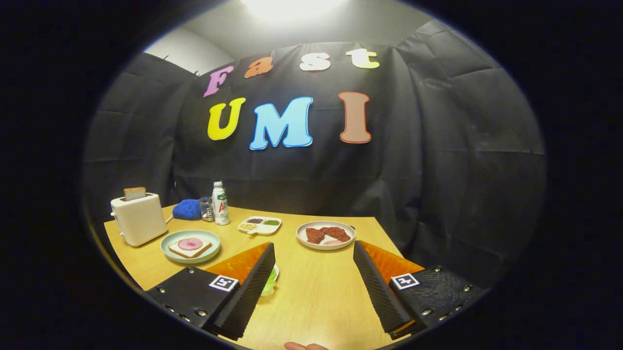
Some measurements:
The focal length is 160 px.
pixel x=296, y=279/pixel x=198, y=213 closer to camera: Pixel x=296, y=279.
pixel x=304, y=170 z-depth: 63.2 centimeters.
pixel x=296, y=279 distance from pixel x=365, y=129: 58.5 centimeters.
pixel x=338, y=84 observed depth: 52.8 centimeters.
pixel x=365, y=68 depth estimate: 48.2 centimeters.
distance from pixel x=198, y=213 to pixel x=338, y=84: 79.6 centimeters.
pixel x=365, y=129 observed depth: 56.2 centimeters.
